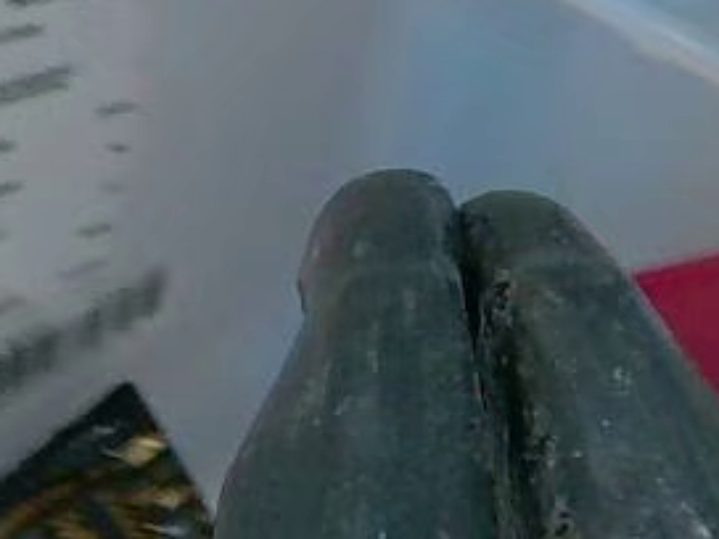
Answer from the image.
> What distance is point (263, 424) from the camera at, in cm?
Roughly 6.7 centimeters from the viewpoint.
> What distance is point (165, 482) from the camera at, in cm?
Roughly 25.2 centimeters from the viewpoint.
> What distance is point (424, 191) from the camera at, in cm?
Roughly 8.8 centimeters from the viewpoint.
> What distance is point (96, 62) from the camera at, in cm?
Roughly 19.5 centimeters from the viewpoint.
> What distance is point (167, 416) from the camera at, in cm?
Roughly 28.7 centimeters from the viewpoint.
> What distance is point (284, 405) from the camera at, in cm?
Roughly 6.7 centimeters from the viewpoint.
